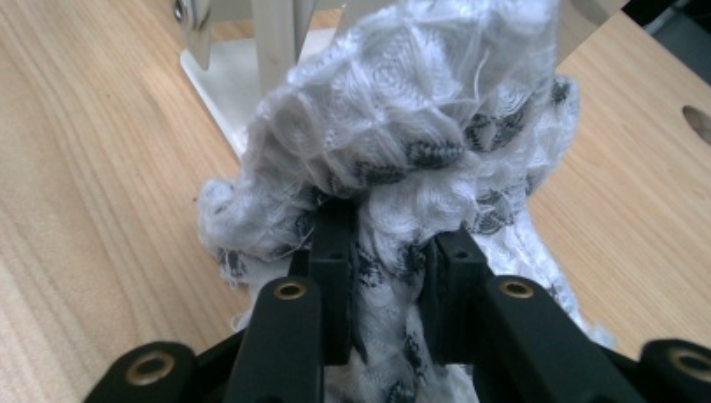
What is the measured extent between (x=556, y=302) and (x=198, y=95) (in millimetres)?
133

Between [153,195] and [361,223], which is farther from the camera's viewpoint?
[153,195]

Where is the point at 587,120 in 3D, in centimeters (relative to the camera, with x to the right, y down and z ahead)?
(14.6, -5.1, 24.0)

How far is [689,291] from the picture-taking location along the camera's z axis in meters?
0.189

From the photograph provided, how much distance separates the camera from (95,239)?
0.342ft

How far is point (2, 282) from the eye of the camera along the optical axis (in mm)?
92

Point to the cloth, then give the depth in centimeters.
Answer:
[400, 106], 7.2 centimeters

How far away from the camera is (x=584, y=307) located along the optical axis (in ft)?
0.520

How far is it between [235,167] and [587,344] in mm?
112

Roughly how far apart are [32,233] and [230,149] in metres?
0.061

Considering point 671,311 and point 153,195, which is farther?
point 671,311

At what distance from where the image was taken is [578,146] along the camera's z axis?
220 mm

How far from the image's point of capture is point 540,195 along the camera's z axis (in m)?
0.185

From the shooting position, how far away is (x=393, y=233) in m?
0.082

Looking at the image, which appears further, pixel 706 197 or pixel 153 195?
pixel 706 197

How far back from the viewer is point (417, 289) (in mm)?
85

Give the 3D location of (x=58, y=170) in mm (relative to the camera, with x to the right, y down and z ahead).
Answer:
(-87, -9, 109)
